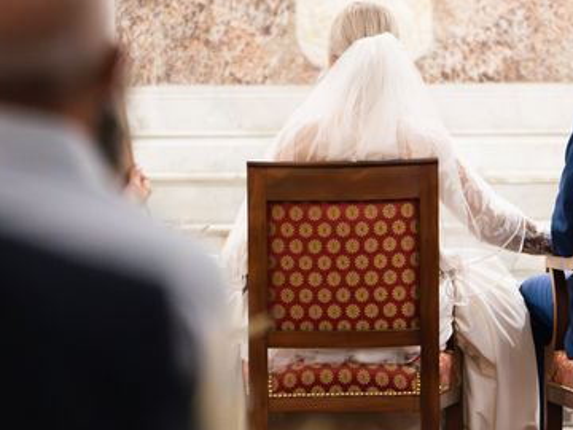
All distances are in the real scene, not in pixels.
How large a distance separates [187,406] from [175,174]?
12849 millimetres

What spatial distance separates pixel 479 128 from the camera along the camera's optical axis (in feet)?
52.6

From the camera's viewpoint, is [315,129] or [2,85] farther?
[315,129]

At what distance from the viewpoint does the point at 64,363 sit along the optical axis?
2379 millimetres

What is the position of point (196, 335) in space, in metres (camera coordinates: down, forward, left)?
(0.09, 2.62, 0.07)

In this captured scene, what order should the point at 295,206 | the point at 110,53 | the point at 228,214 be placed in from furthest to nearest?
the point at 228,214, the point at 295,206, the point at 110,53

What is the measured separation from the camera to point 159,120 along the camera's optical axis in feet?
52.6

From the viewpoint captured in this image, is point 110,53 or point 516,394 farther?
point 516,394

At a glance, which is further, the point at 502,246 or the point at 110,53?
the point at 502,246

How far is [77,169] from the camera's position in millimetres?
2691

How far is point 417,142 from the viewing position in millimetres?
10835

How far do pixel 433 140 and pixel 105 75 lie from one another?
805 centimetres

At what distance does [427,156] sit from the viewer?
35.3 feet

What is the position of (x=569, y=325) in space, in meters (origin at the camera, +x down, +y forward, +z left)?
(0.34, 10.73, -0.87)

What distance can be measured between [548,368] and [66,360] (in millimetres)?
8535

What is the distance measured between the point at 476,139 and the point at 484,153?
0.33 feet

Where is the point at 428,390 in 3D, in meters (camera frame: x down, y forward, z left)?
(0.52, 10.34, -0.42)

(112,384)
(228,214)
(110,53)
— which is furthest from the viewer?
(228,214)

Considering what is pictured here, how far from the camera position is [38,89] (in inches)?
107

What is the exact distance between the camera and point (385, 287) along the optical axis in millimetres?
10194

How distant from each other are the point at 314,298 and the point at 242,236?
91 cm

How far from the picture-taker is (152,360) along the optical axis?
2.44 metres
